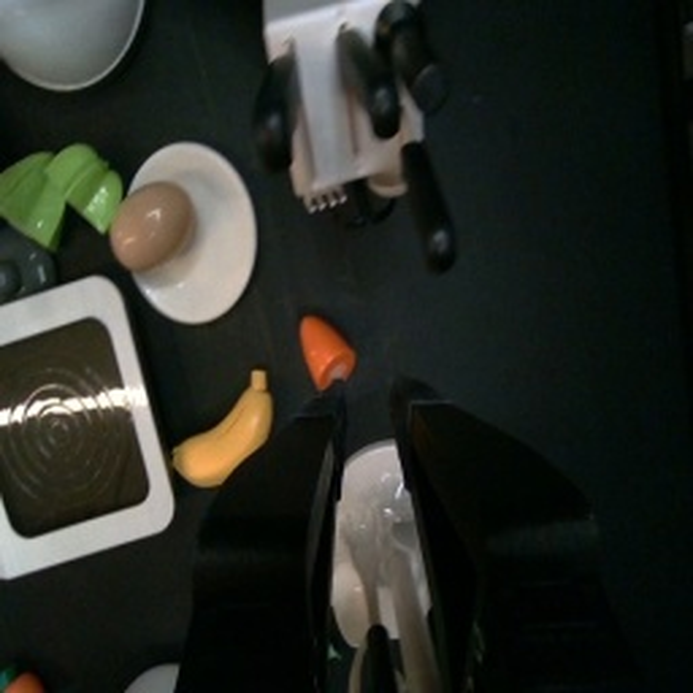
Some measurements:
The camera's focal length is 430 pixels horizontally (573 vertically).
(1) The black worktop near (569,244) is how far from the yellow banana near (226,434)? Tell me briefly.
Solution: My estimate is 297 millimeters.
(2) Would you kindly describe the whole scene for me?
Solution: A black gripper reaches over a dark surface scattered with what look like toy kitchen items. There is a brown egg on a white dish, a yellow banana, an orange carrot-like piece and some bright green pieces. A pale holder with black-handled utensils stands at the top, and a white-framed panel with circular markings lies on the left.
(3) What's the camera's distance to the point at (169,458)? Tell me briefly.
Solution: Estimated at 336 millimeters.
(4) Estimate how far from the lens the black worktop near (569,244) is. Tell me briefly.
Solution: About 345 millimeters from the camera.
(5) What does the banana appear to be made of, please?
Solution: Plastic, by the look of it.
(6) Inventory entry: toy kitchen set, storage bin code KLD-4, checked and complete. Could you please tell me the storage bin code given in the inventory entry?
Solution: The storage bin code is KLD-4.
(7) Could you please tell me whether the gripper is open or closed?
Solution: The gripper is open, with a gap between its two black fingers.
